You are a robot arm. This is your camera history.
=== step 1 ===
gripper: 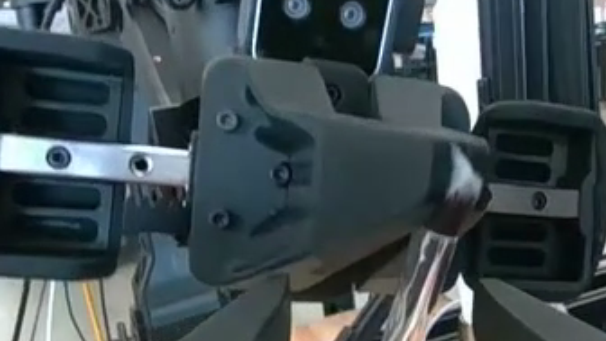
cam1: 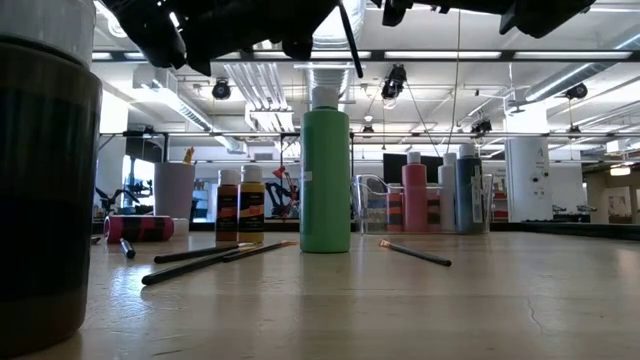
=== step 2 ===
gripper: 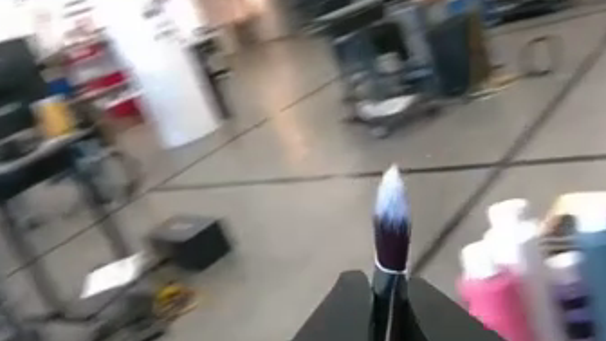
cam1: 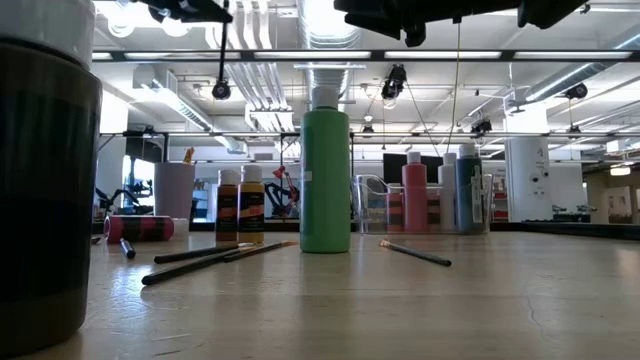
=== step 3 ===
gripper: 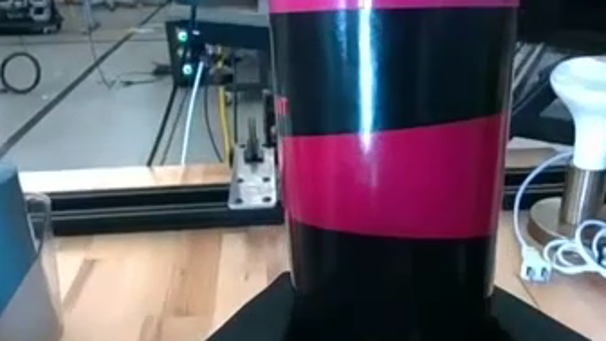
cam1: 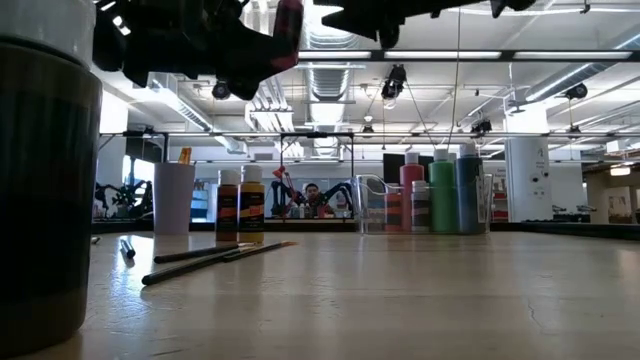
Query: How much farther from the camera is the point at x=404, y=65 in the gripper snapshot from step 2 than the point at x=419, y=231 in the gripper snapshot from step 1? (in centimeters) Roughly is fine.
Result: 443 cm.
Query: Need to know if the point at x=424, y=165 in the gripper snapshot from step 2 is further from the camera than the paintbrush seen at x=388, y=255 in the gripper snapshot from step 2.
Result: Yes.
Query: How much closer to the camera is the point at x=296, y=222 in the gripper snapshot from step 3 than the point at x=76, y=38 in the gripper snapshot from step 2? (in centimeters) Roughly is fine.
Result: 527 cm.
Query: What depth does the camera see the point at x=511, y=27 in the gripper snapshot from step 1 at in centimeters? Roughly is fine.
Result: 57 cm.
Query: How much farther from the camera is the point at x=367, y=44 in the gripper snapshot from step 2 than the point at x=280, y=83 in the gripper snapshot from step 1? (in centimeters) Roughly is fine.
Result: 440 cm.
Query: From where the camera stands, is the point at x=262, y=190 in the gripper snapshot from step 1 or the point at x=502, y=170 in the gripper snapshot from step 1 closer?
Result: The point at x=262, y=190 in the gripper snapshot from step 1.
